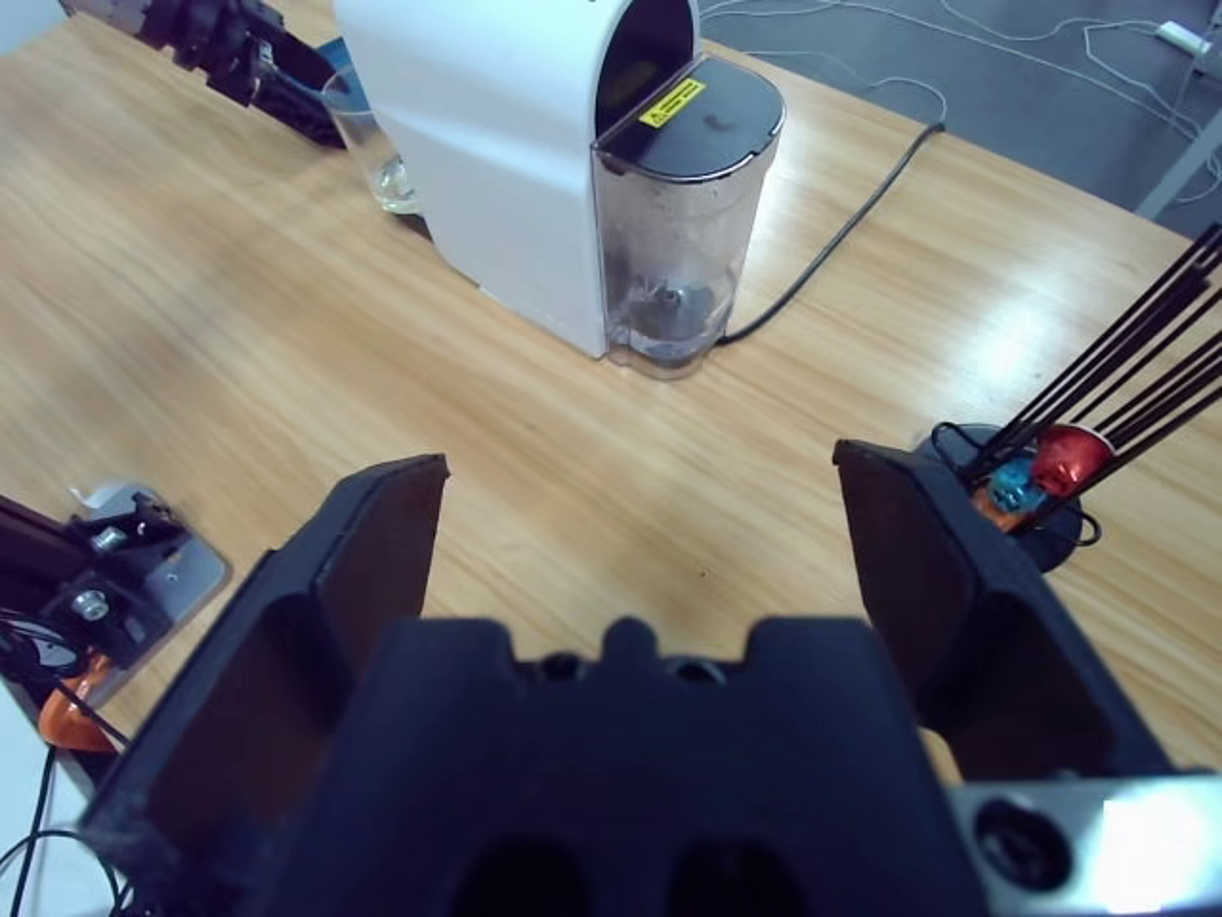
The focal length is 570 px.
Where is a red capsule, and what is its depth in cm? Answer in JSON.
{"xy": [1072, 453], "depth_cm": 27.6}
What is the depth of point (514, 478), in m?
0.39
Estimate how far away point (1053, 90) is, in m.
1.80
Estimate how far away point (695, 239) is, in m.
0.31
